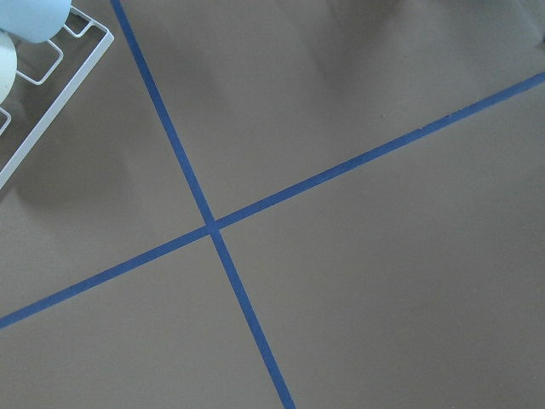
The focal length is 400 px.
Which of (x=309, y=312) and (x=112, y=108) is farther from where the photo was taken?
(x=112, y=108)

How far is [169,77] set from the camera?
39.4cm

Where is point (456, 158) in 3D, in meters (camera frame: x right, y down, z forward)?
(0.174, -0.046, 0.375)

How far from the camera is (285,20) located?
39.8 cm

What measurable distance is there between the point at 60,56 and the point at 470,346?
18.85 inches

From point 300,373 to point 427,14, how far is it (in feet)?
1.206

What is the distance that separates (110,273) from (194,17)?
267 millimetres

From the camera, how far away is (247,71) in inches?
15.45

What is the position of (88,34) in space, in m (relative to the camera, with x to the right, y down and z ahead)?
(-0.187, -0.174, 0.399)

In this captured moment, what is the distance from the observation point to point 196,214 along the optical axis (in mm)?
376

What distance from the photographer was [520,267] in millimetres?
361

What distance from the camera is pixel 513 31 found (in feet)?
1.280

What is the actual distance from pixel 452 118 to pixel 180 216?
0.907 feet

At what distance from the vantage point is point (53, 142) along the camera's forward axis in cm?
38.8

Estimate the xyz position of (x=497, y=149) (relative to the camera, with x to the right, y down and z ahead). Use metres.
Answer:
(0.213, -0.054, 0.375)

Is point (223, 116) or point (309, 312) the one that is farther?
point (223, 116)

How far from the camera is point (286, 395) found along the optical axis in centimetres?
35.4

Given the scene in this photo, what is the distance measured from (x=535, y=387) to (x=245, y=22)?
0.436 m

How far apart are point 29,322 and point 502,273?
43.9 centimetres

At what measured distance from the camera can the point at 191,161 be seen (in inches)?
15.06
